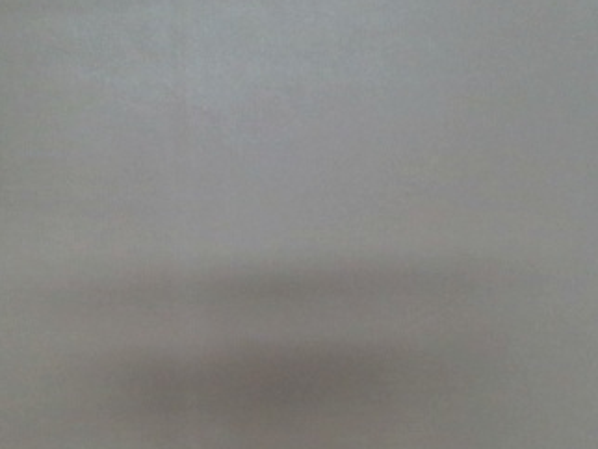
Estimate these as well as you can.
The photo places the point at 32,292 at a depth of 23.5 inches.
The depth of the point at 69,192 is 23.2 inches.
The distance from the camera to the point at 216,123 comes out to 23.4 inches.
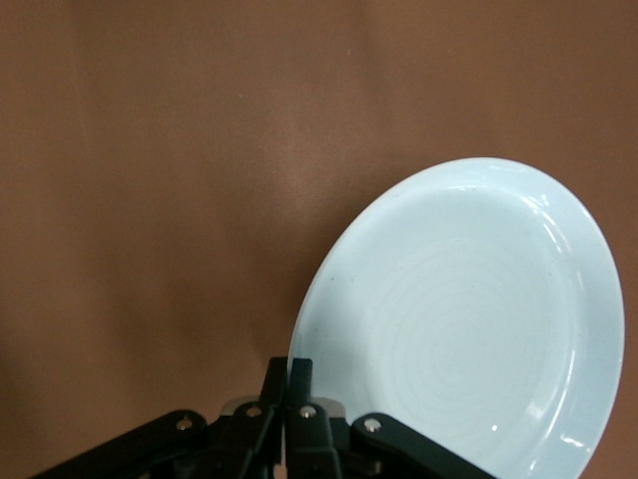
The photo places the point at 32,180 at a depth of 8.8 inches.
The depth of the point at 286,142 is 9.5 inches.
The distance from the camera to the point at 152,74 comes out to 9.0 inches.
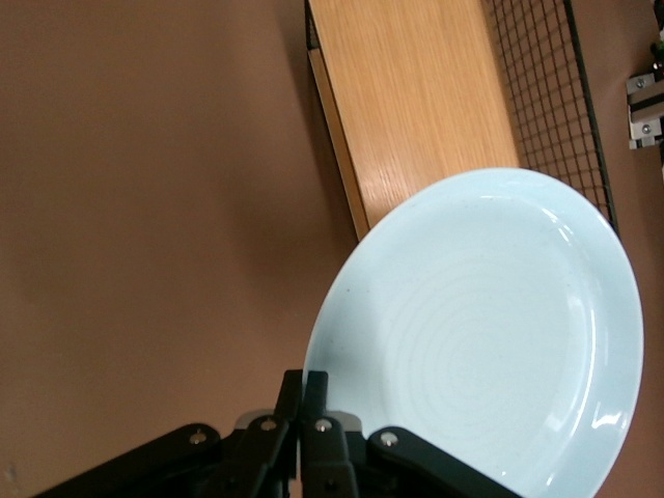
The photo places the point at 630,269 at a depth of 7.1 inches.
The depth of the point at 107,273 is 20.3 inches.
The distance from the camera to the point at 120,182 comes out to 20.0 inches.
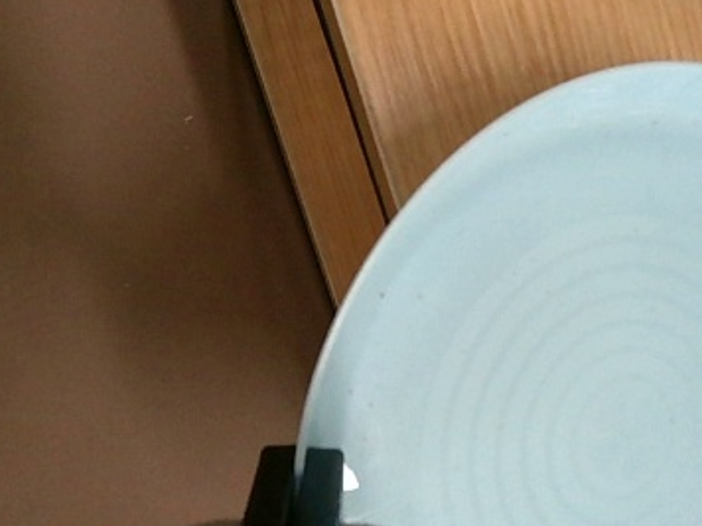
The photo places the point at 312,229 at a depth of 13.9 inches.
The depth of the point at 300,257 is 14.5 inches.
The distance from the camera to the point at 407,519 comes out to 6.7 inches.
